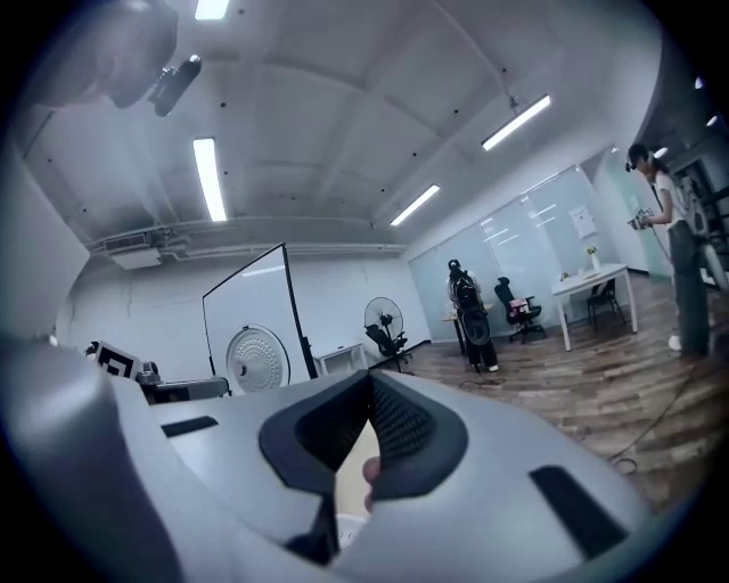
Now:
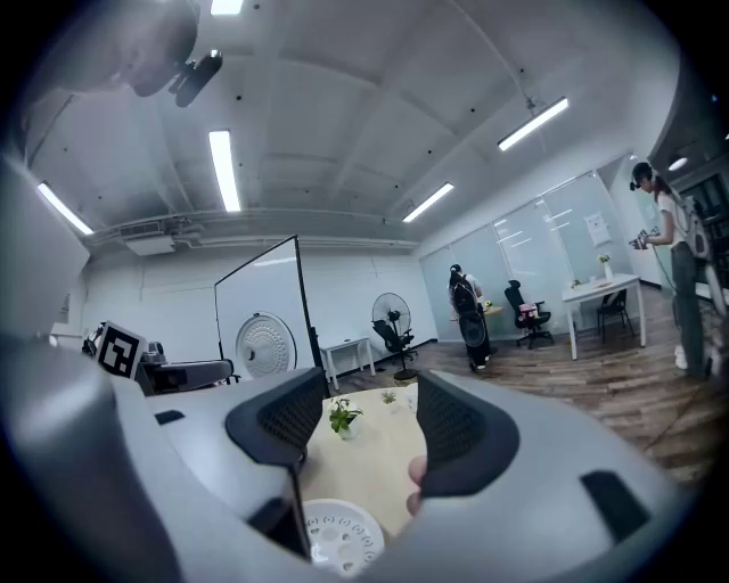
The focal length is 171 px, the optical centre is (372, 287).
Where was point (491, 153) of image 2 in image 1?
[475, 153]
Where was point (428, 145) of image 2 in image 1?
[413, 147]
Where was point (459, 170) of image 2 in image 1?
[444, 171]
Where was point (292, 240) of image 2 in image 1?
[279, 248]
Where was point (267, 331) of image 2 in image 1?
[257, 345]
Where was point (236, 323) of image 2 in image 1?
[226, 337]
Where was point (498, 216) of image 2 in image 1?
[484, 215]
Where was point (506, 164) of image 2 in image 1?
[490, 163]
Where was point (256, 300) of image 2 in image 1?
[246, 311]
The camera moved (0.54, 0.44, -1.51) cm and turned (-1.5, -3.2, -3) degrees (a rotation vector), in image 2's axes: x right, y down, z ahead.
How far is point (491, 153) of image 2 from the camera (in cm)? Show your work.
In image 1: (475, 153)
Lens distortion: too large to triangulate
Depth ≈ 249.3 cm
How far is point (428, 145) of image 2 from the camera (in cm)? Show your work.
In image 1: (413, 147)
Lens distortion: too large to triangulate
Depth ≈ 249.8 cm
